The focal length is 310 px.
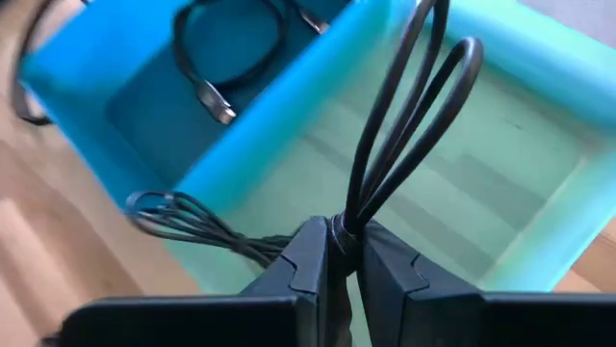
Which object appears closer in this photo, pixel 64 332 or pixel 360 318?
pixel 64 332

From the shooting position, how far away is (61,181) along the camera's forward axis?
298 millimetres

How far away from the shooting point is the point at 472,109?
0.804ft

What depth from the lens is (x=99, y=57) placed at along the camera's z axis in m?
0.286

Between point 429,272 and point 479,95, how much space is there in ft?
0.741

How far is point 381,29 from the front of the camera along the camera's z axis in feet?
0.821

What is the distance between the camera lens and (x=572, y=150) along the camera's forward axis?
22.3 centimetres

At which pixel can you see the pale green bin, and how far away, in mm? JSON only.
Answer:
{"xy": [539, 145], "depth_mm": 229}

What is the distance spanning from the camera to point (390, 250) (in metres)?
0.077

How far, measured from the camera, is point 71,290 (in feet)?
0.869

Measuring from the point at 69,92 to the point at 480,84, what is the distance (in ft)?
1.172

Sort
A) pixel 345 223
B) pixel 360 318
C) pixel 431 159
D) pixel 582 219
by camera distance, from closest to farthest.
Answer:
1. pixel 345 223
2. pixel 582 219
3. pixel 360 318
4. pixel 431 159

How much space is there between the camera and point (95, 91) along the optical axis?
30.2cm

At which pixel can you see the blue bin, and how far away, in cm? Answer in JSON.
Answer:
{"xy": [126, 106], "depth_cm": 30.8}

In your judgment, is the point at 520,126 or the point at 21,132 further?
the point at 21,132

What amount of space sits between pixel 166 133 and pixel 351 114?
173 mm

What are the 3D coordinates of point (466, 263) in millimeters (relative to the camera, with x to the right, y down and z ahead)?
(107, 63, 218)

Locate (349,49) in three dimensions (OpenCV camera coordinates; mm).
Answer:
(27, -94, 235)

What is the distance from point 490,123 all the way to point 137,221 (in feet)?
0.843

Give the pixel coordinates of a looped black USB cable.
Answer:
(409,125)
